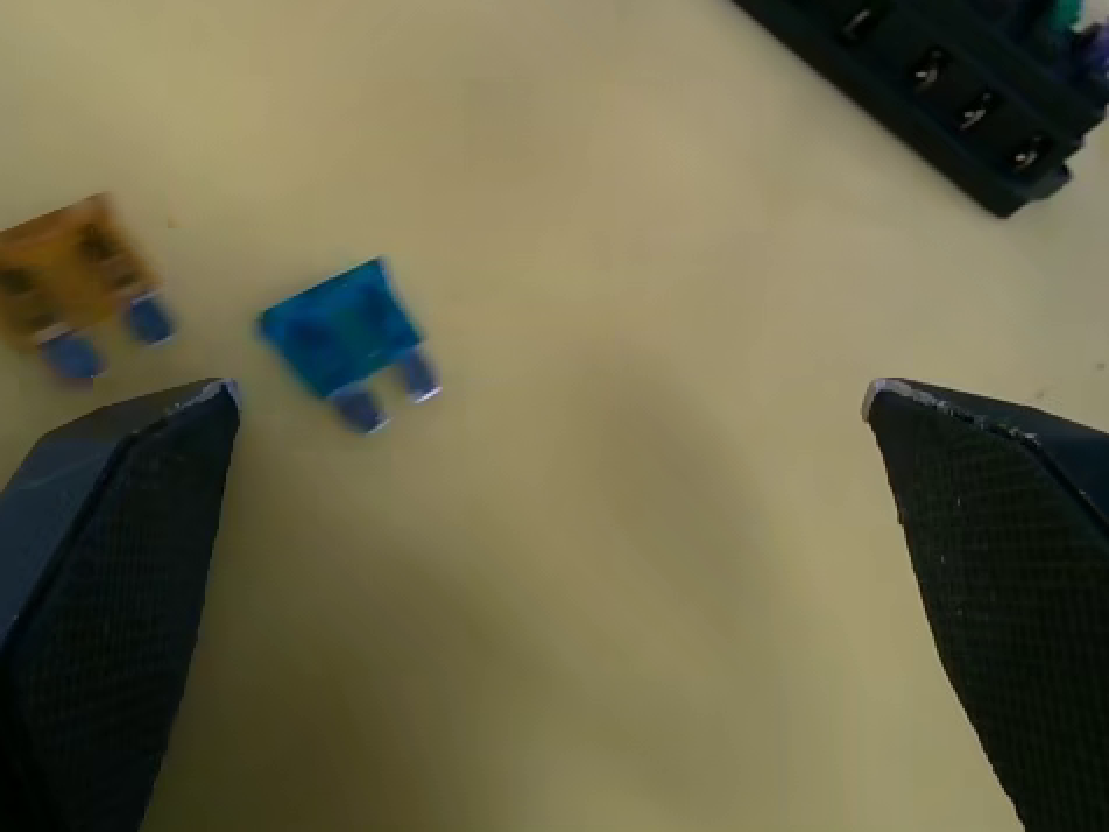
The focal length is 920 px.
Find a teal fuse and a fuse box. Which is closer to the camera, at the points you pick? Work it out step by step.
Teal fuse: at (345, 332), depth ≈ 11.0 cm
Fuse box: at (909, 3), depth ≈ 19.9 cm
Compare the depths: 11.0 < 19.9
Answer: teal fuse
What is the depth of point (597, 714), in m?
0.105
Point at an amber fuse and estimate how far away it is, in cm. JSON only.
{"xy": [61, 278], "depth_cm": 9.9}
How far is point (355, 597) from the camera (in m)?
0.098
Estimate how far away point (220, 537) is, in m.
0.094
